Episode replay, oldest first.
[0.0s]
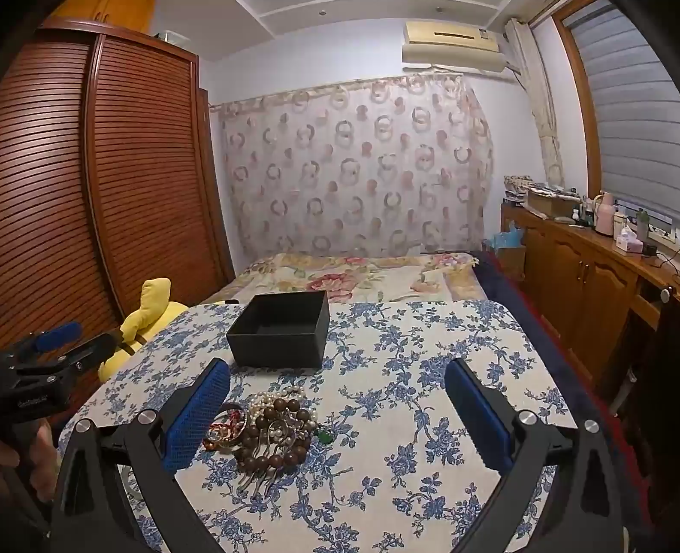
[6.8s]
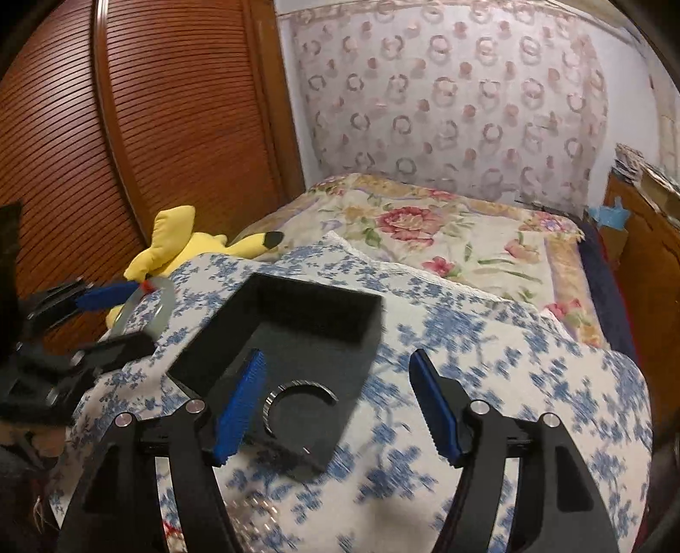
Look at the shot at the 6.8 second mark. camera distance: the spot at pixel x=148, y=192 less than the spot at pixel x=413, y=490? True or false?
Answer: False
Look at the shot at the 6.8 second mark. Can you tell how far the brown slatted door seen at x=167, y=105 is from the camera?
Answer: I'd say 61.6 cm.
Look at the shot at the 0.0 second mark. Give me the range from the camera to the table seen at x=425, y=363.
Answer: 32.3 cm.
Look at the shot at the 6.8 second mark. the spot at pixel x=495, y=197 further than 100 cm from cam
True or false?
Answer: True
